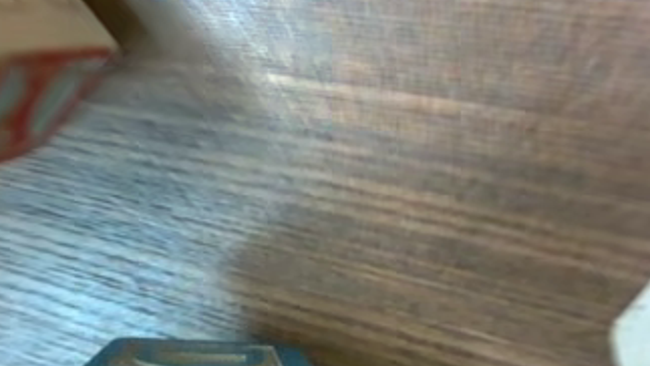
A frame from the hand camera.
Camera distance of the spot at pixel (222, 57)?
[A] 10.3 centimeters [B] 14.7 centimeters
A
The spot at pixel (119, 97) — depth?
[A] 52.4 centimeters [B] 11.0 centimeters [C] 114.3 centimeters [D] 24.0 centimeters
B
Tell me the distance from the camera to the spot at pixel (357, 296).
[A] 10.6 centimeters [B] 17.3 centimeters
A
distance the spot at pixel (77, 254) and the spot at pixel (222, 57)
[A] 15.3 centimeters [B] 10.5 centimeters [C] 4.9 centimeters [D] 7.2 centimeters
C
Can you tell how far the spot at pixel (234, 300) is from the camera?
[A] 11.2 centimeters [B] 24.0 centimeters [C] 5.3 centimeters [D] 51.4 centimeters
A
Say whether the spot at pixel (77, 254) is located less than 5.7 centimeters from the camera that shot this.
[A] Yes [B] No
B
